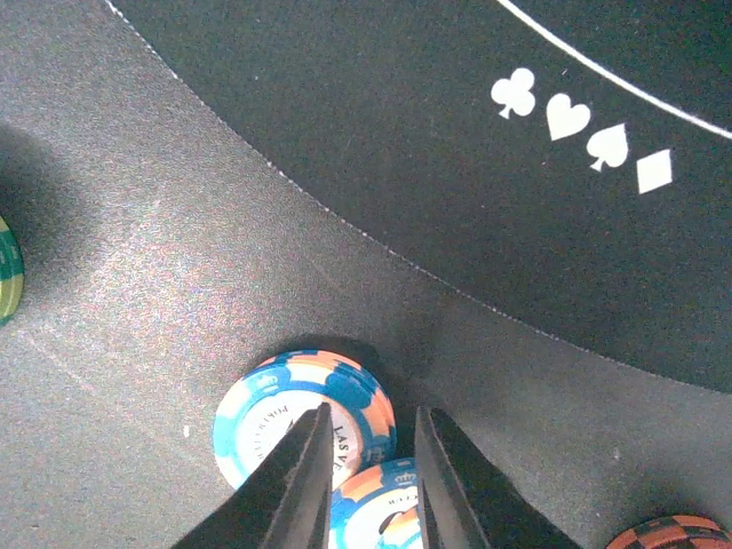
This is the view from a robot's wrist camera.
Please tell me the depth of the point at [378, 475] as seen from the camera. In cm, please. It's 9.9 cm away.
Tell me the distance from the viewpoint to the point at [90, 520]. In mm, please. Close to 120 mm.
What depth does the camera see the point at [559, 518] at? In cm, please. Its depth is about 11.4 cm.
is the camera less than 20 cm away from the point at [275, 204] Yes
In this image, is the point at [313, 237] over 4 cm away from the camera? Yes
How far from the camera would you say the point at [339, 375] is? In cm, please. About 9.6 cm.
